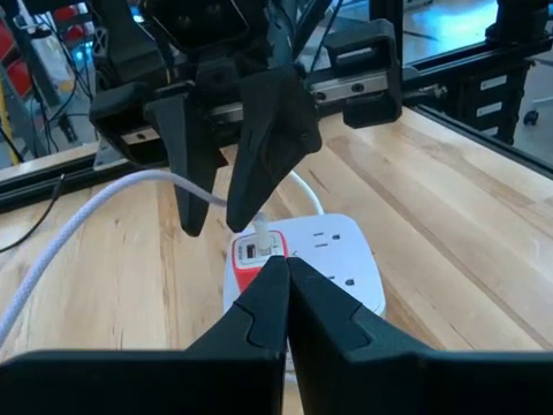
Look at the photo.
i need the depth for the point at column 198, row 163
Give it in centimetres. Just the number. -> 20.1
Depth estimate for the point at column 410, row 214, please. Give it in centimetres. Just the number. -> 34.7
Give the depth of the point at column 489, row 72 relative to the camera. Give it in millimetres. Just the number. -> 598
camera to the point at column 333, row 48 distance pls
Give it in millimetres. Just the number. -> 201
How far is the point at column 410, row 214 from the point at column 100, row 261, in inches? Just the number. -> 11.9
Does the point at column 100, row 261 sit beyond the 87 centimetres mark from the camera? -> no
